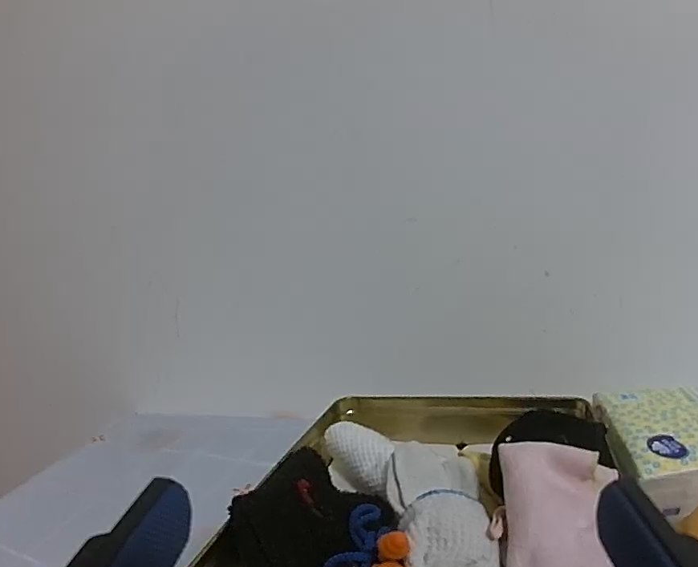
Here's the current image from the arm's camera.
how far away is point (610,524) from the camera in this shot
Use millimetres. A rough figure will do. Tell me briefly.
Roughly 86 millimetres.
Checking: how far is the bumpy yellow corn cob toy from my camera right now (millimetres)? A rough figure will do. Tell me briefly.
This photo doesn't show any bumpy yellow corn cob toy.
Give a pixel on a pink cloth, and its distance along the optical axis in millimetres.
(555,549), 175 millimetres
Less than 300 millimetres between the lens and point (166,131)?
No.
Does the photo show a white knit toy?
Yes.
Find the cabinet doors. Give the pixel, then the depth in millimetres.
I don't see any cabinet doors in this image.
